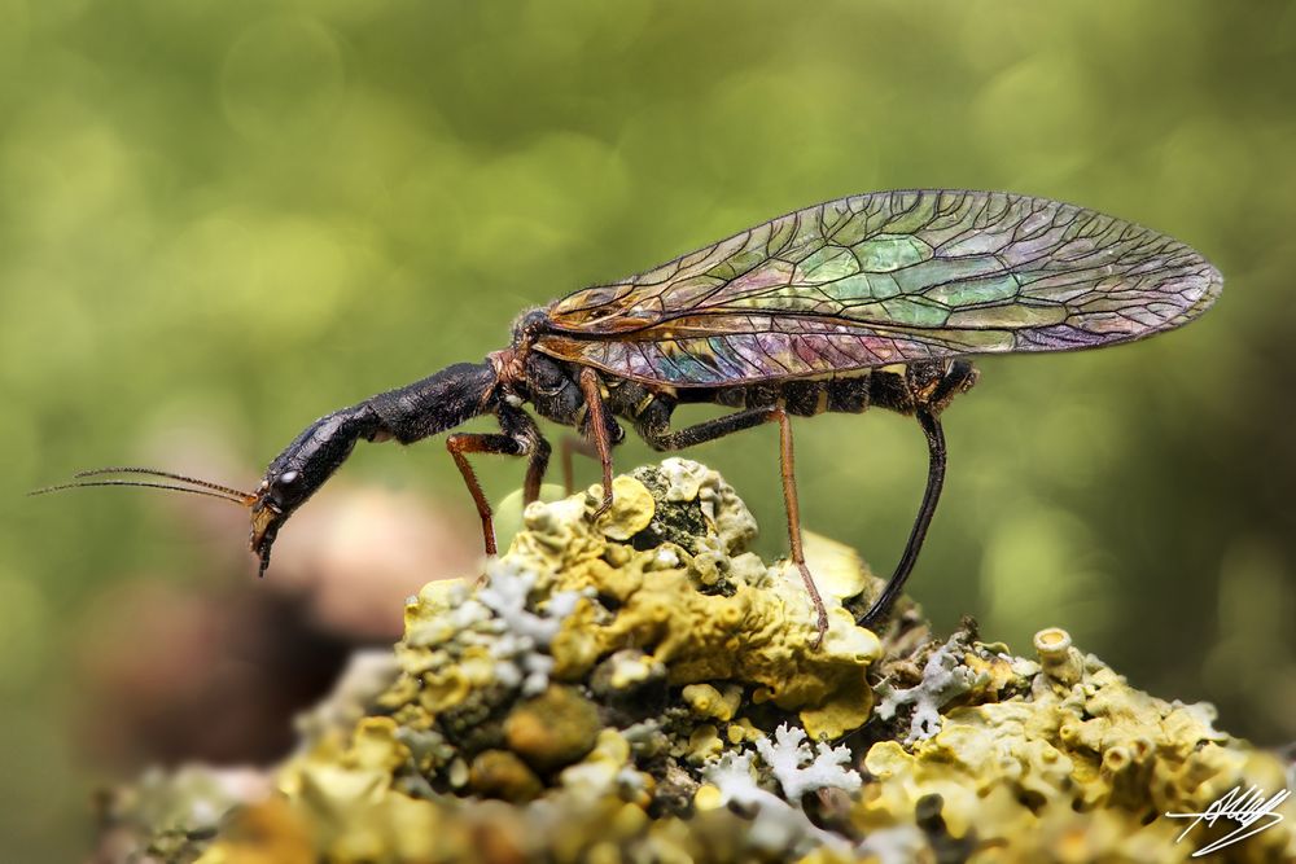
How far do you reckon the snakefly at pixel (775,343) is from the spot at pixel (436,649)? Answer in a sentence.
The distance is about 0.8 centimetres.
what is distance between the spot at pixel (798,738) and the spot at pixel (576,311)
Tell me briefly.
Around 0.8 centimetres.
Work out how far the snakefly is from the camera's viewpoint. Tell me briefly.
2.7 centimetres from the camera.
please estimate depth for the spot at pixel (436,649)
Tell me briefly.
Close to 2.1 centimetres.
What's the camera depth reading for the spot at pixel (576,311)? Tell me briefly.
About 2.8 centimetres.
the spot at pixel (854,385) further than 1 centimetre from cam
Yes
